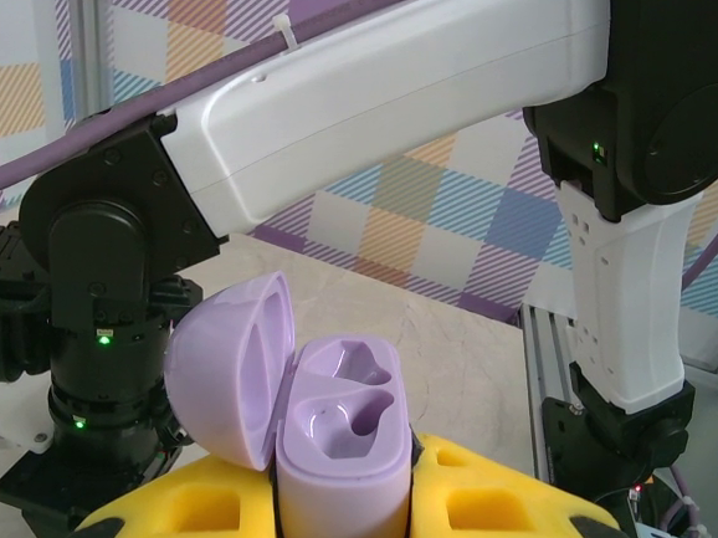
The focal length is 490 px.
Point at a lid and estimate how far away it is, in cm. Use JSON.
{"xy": [229, 354], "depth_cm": 6.4}
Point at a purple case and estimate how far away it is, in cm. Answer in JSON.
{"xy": [328, 409], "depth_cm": 7.7}
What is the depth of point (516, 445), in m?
0.490
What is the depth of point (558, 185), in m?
0.292
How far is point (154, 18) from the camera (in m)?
0.697
